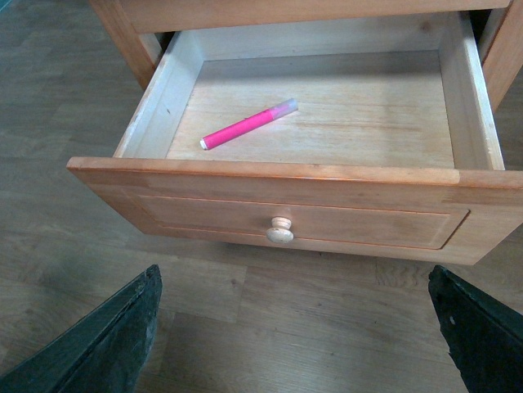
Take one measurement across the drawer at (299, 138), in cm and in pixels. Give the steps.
Physical size: about 35.2 cm
Endpoints: (122, 138), (496, 138)
Size in pixels = 496 - 122 = 374 px
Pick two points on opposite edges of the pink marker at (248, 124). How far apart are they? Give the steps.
Physical size: about 13.4 cm
Endpoints: (201, 146), (297, 102)
Size in pixels = sqrt((297 - 201)^2 + (146 - 102)^2) = 106 px
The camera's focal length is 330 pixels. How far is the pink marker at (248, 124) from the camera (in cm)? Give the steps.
Distance = focal length * physical size / size in pixels = 330 * 13.4 / 106 = 41.7 cm
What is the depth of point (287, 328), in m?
0.571
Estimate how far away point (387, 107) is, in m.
0.391
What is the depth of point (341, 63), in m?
0.442
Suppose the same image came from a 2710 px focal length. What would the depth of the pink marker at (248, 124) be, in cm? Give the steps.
Distance = focal length * physical size / size in pixels = 2710 * 13.4 / 106 = 342.6 cm
